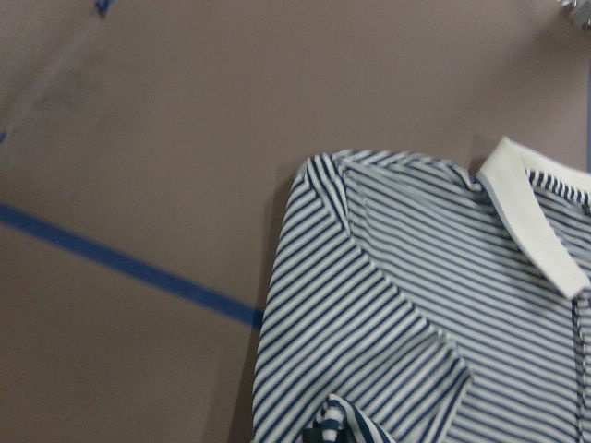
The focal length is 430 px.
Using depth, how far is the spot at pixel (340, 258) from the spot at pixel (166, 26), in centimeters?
~20.7 cm
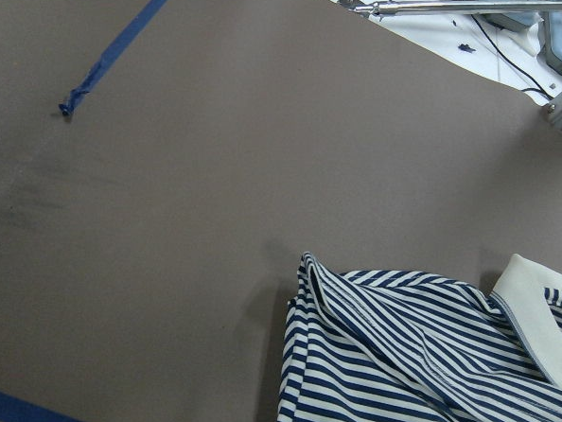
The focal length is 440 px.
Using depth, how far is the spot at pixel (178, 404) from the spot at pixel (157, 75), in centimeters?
~21.0 cm
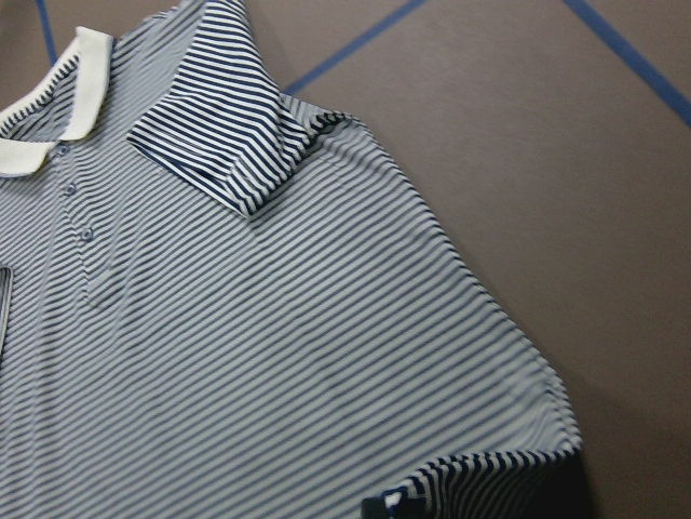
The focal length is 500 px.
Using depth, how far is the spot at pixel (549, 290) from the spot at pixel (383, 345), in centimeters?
~9.7 cm
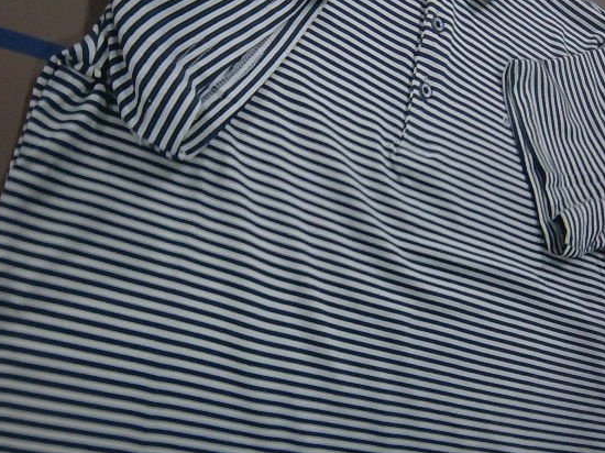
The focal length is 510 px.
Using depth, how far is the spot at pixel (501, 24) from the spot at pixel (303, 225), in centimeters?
~24.4 cm
